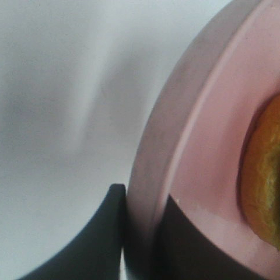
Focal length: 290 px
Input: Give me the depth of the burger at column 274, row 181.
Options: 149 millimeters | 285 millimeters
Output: 149 millimeters
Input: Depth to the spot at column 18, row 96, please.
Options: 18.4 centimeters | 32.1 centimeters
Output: 18.4 centimeters
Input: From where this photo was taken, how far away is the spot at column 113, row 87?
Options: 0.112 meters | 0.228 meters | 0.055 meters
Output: 0.228 meters
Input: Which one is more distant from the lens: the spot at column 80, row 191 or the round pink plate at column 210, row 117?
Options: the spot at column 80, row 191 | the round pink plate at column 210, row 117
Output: the spot at column 80, row 191
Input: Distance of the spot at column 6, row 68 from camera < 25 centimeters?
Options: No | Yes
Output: Yes
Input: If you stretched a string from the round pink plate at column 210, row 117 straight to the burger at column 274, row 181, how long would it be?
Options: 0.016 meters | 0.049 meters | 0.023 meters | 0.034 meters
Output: 0.049 meters
